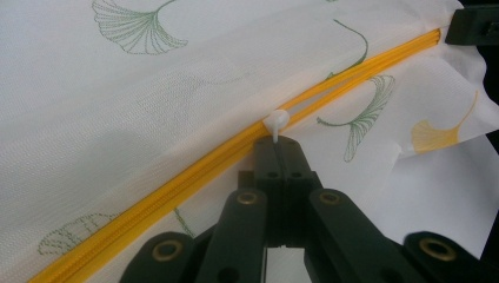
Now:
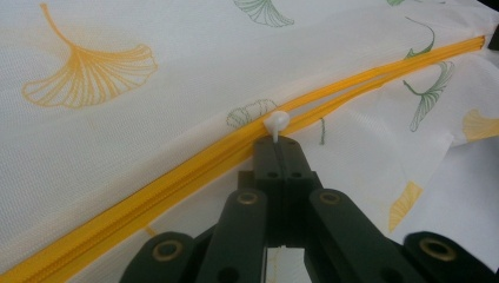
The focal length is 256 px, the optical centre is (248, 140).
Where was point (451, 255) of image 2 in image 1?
on the gripper
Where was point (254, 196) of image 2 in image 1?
on the gripper
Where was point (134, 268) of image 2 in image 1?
on the gripper
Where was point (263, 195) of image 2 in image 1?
on the gripper
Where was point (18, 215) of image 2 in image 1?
out of view
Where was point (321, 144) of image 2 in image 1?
hidden
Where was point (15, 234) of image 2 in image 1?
out of view
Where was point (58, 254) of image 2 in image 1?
out of view
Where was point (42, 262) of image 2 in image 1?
out of view
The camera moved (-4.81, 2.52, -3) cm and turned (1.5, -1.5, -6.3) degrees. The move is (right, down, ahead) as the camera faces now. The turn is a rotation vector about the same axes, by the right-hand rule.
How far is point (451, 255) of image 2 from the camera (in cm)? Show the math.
In image 1: it moves with the camera, so can't triangulate
Depth ~ 5.4 cm
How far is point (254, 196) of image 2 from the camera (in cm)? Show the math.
In image 1: it moves with the camera, so can't triangulate
Depth ~ 7.2 cm
